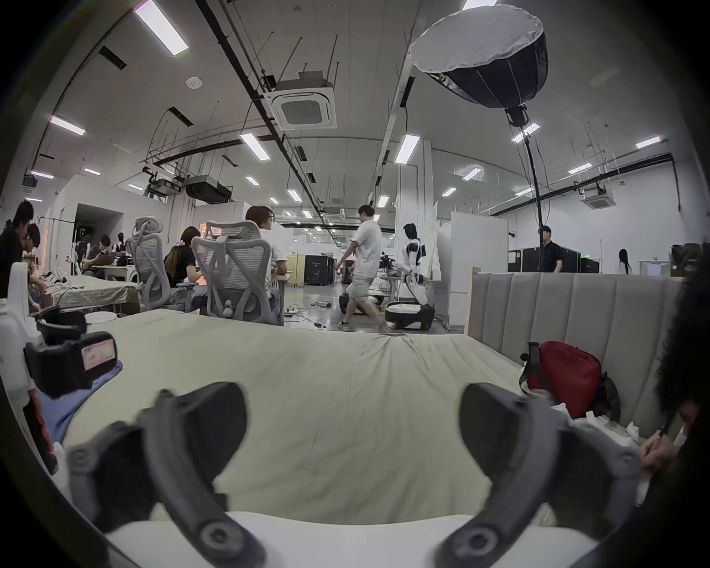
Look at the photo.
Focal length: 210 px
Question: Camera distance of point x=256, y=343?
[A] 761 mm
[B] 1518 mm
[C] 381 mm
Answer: [A] 761 mm

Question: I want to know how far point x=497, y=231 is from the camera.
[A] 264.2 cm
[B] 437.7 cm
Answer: [A] 264.2 cm

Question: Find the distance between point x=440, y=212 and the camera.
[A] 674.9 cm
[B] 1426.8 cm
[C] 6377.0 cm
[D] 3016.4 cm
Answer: [A] 674.9 cm

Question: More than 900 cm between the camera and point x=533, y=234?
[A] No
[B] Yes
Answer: [A] No

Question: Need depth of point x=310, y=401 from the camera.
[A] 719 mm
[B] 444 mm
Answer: [B] 444 mm

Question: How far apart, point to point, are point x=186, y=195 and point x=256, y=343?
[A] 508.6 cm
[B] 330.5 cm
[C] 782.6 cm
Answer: [C] 782.6 cm

